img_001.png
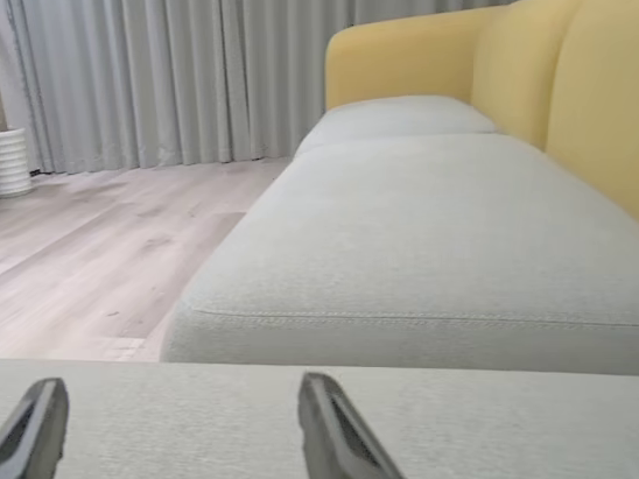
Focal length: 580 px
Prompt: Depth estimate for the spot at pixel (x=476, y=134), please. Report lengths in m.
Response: 1.53

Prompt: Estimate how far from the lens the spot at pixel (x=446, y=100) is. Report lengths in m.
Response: 2.44

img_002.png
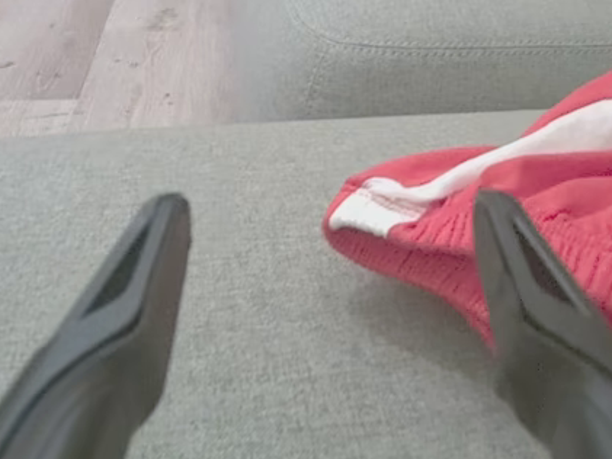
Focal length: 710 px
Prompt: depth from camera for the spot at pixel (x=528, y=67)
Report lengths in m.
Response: 0.54

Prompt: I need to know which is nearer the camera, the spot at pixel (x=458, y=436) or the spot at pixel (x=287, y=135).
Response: spot at pixel (x=458, y=436)

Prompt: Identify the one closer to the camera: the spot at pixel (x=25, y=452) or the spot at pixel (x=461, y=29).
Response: spot at pixel (x=25, y=452)

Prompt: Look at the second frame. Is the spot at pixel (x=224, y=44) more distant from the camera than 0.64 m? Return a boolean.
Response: True

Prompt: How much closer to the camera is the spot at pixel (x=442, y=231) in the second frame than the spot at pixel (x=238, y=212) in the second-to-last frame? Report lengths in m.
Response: 2.22

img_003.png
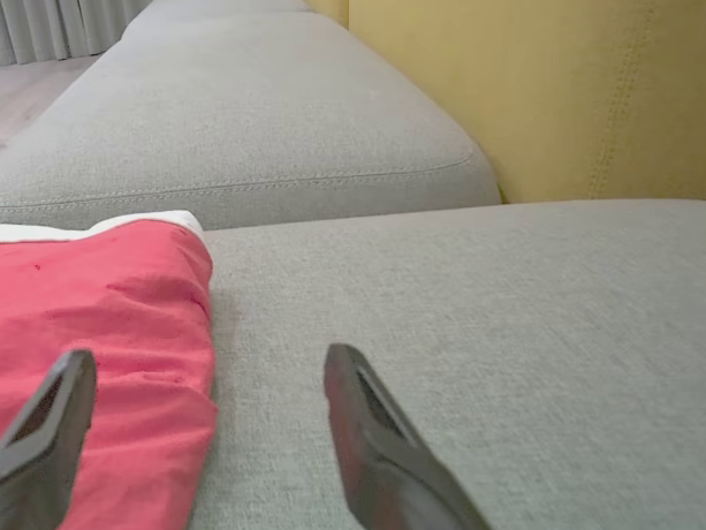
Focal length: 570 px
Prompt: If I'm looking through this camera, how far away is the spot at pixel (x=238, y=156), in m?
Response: 0.56

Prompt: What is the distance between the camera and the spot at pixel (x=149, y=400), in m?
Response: 0.17

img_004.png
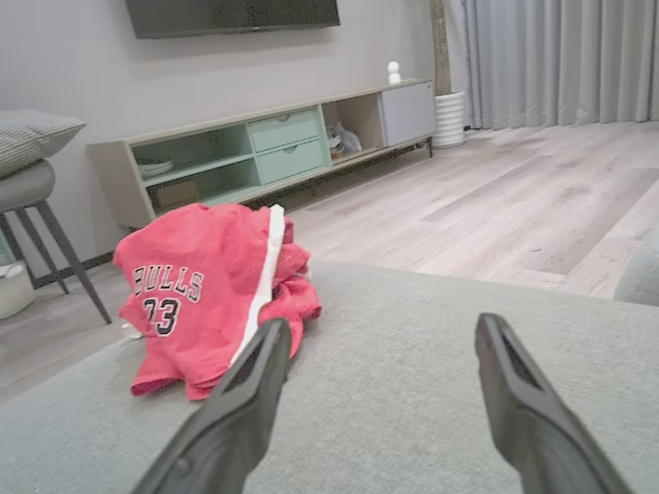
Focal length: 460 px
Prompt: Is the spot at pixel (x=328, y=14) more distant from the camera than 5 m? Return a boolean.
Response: False

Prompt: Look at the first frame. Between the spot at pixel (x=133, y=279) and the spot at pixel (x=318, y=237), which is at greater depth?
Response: spot at pixel (x=133, y=279)

